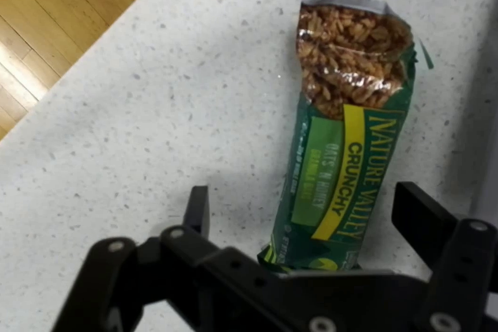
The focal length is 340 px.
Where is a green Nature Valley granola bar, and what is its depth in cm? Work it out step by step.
Location: (356, 53)
Edges: (295, 129), (394, 146)
Apparent span = √((394 − 295)² + (146 − 129)²) = 100 px
Actual span ≈ 4.1 cm
Depth = focal length × actual span ÷ apparent span = 340 × 4.1 ÷ 100 = 13.9 cm
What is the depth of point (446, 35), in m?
0.142
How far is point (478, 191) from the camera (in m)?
0.151
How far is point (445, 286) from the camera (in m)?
0.080
